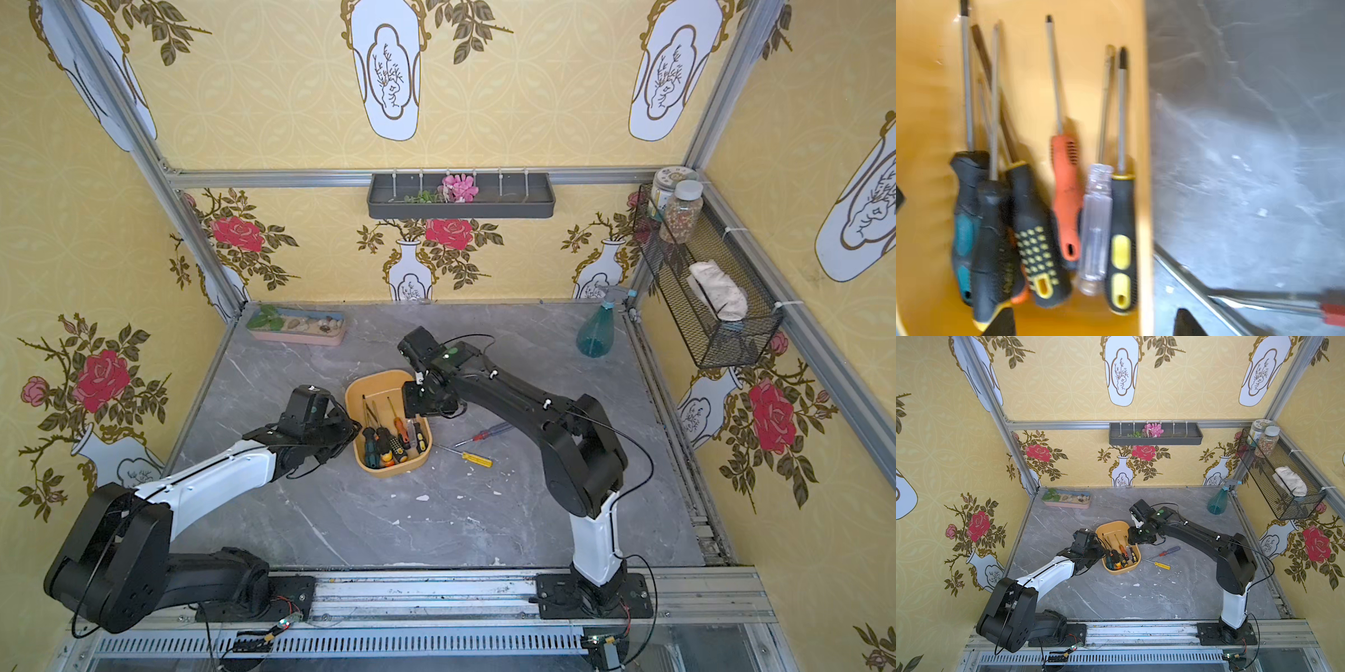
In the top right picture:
Input: What's the distance to the desktop at x=1336, y=79 from the camera position? Tell me briefly.
Output: The depth is 17.1 centimetres.
Input: Depth of the spot at x=997, y=212 from the viewer? Tell me briefly.
Output: 17.8 centimetres, roughly.
Input: I'm trying to figure out if the spot at x=1081, y=296 or the spot at x=1284, y=77 is closer to the camera. Which? Tell me briefly.
Output: The spot at x=1284, y=77 is the nearer one.
Input: Depth estimate for the spot at x=1236, y=17, please. Tell me briefly.
Output: About 17.1 centimetres.
